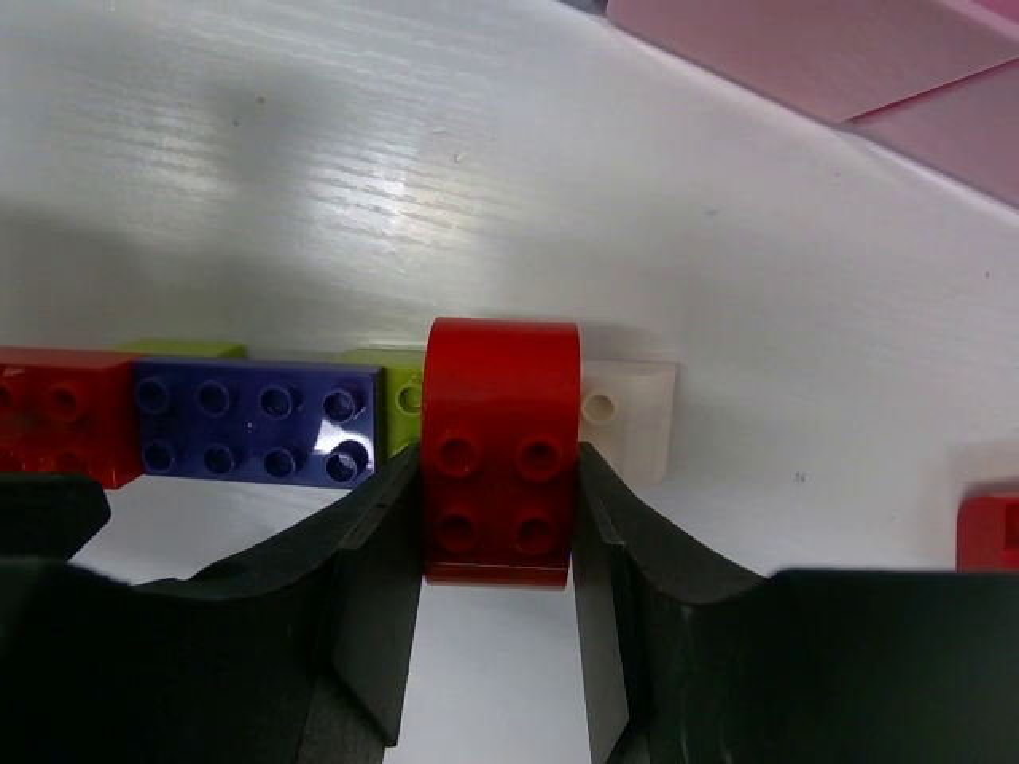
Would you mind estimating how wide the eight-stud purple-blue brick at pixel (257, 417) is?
~31 millimeters
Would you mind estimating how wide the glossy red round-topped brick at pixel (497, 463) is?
~32 millimeters
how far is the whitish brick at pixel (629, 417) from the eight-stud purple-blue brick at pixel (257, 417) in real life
~100 millimeters
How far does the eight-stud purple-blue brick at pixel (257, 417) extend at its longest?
~61 millimeters
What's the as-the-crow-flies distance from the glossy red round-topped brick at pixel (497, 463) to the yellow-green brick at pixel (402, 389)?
~40 millimeters
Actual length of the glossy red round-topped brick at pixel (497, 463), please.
~56 millimeters
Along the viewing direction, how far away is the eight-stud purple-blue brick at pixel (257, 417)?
~154 millimeters
